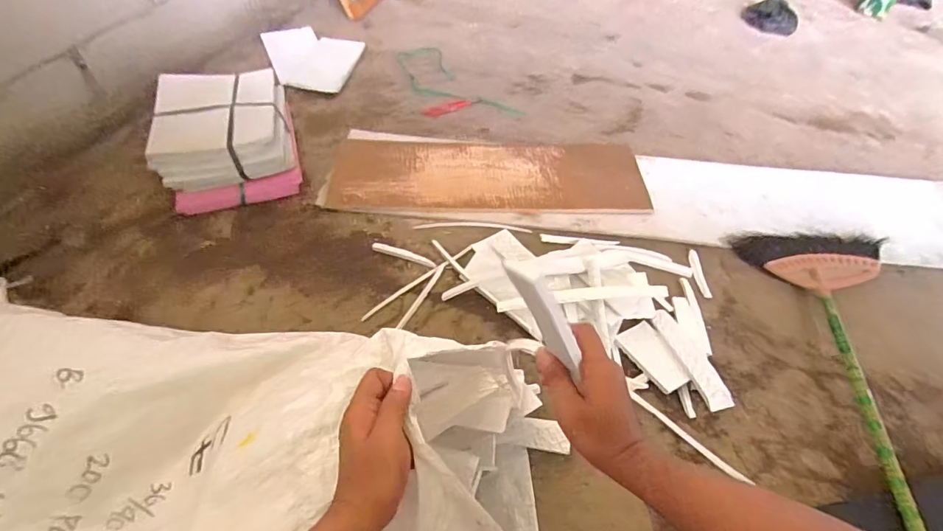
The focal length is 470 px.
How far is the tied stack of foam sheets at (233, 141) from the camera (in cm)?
100.9
